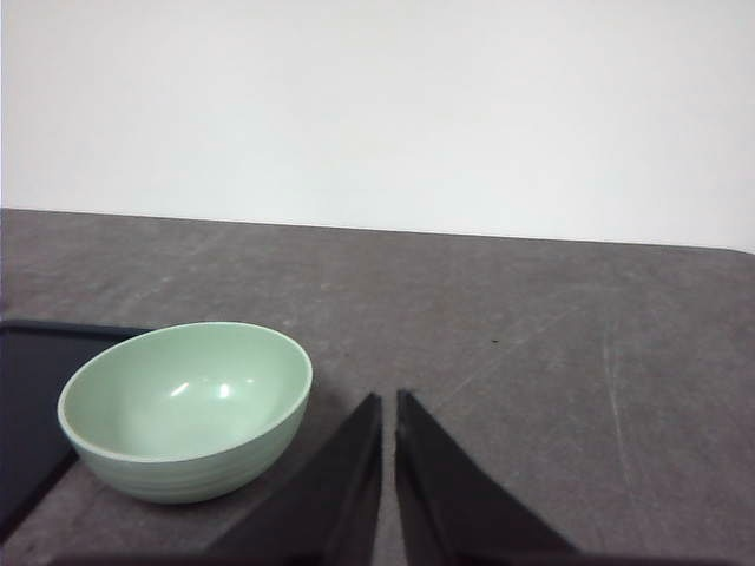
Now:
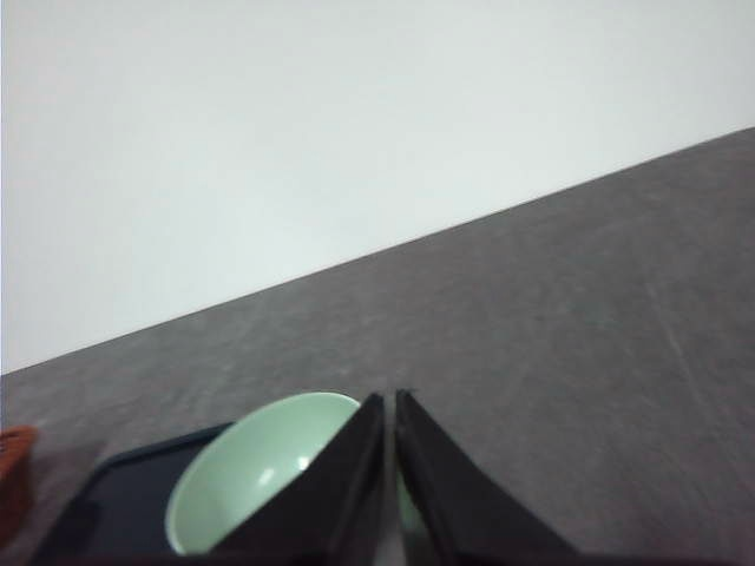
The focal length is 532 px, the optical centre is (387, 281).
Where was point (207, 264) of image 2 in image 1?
[182, 175]
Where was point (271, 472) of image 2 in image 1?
[186, 387]
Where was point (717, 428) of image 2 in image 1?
[634, 491]
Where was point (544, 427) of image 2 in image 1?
[470, 437]
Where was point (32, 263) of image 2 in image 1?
[3, 103]
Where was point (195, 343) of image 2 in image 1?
[140, 246]
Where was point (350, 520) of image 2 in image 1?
on the gripper
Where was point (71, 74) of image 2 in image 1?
out of view
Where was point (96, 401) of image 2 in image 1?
[15, 263]
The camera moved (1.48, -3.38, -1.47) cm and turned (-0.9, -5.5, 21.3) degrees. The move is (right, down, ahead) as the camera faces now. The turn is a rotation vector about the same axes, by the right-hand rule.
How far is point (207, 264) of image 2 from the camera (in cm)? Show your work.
In image 1: (182, 175)
Lens distortion: small
Corrected for the turn = (182, 175) rotated by (0.9, 5.5, -21.3) degrees = (212, 240)
Disparity in y = 240 - 264 = -24 px
Pixels from centre = 240 - 281 = -41 px
Depth = (focal length × move down - pixels from centre × move ahead) / disparity = (532 × (-3.38) - (-41) × (-1.47)) / (-24) = (-1798.16 - 60.27) / (-24) = -1858.43 / (-24) = 77.4 cm
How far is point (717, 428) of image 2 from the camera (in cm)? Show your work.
In image 1: (634, 491)
Lens distortion: small
Corrected for the turn = (634, 491) rotated by (0.9, 5.5, -21.3) degrees = (759, 374)
Disparity in y = 374 - 428 = -54 px
Pixels from centre = 374 - 281 = 93 px
Depth = (focal length × move down - pixels from centre × move ahead) / disparity = (532 × (-3.38) - 93 × (-1.47)) / (-54) = (-1798.16 - (-136.71)) / (-54) = -1661.45 / (-54) = 30.8 cm
